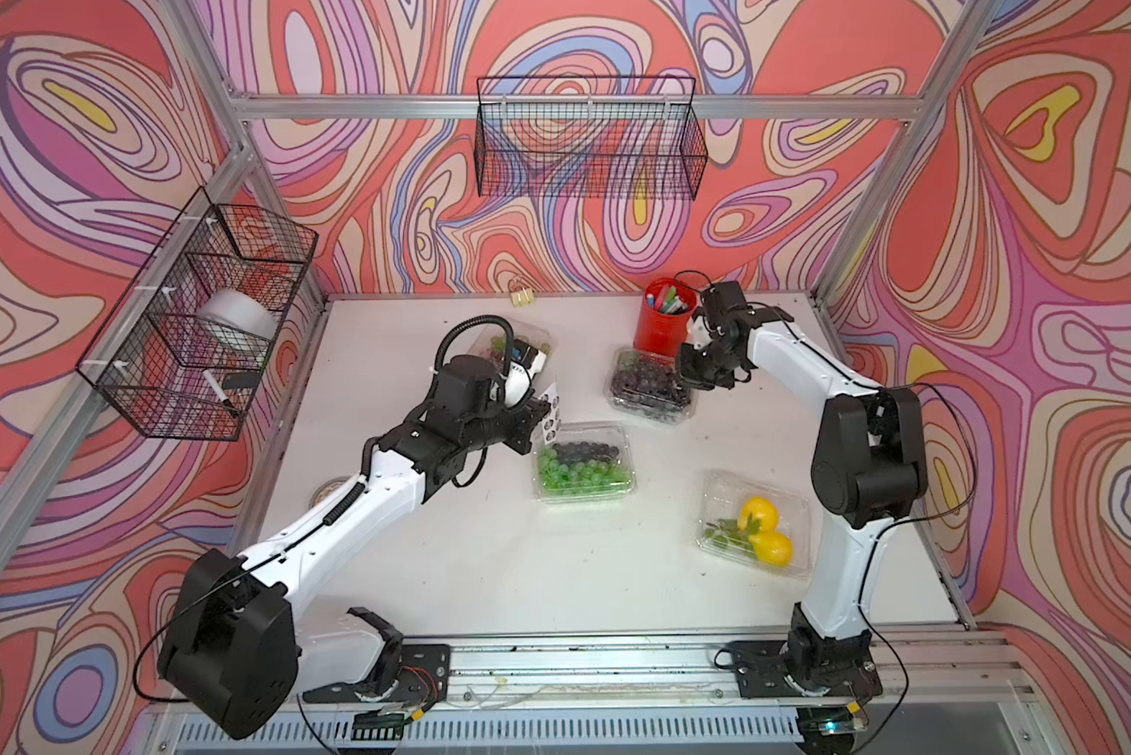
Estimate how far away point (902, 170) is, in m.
0.988
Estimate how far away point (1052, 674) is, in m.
0.707
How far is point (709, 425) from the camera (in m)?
1.009
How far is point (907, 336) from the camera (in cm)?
98.1
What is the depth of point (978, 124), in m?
0.815
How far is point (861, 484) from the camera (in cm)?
53.3
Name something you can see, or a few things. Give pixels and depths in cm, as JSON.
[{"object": "clear box with lemons", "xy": [737, 522], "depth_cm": 84.9}]
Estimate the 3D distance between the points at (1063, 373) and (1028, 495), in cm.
17.7
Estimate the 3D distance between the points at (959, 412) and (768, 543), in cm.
37.9
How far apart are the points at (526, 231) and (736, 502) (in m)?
0.680
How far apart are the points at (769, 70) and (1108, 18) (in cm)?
40.0
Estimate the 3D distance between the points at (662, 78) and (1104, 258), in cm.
64.7
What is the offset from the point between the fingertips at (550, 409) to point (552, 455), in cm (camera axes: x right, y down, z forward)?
0.4, 9.5, 12.0
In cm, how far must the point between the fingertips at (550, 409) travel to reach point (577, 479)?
15.6
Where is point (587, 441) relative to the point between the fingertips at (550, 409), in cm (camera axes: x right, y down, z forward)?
6.8, 7.6, 15.2
